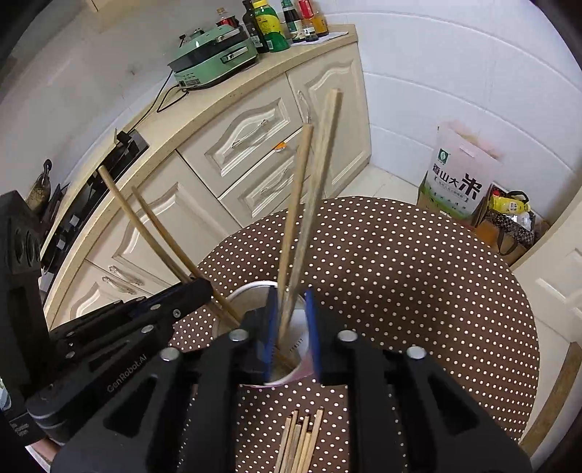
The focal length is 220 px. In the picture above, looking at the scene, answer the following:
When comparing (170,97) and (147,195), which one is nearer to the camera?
(147,195)

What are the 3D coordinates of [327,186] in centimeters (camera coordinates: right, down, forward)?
(17.4, -24.1, 103.0)

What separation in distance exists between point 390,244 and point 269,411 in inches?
9.71

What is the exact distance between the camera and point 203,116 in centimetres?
47.1

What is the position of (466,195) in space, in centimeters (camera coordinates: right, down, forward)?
(64.4, -15.5, 63.2)

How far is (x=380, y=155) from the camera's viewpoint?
108.4 centimetres

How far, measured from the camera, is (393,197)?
1.056 metres

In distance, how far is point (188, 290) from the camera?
0.441 feet

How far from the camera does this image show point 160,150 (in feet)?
1.459

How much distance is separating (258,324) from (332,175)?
3.257 feet

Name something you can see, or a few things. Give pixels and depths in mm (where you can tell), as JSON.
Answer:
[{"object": "green appliance", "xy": [215, 58], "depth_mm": 488}, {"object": "black hob", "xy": [91, 203]}, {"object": "cup", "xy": [251, 289], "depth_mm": 169}]

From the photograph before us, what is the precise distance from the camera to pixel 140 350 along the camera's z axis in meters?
0.070

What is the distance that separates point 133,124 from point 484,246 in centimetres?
116.7

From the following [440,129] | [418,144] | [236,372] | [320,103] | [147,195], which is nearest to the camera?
[236,372]

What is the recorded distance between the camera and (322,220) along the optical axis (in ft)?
1.001

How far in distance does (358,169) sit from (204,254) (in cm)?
89.5

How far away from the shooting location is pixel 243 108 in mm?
540

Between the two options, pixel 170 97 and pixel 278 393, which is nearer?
pixel 278 393
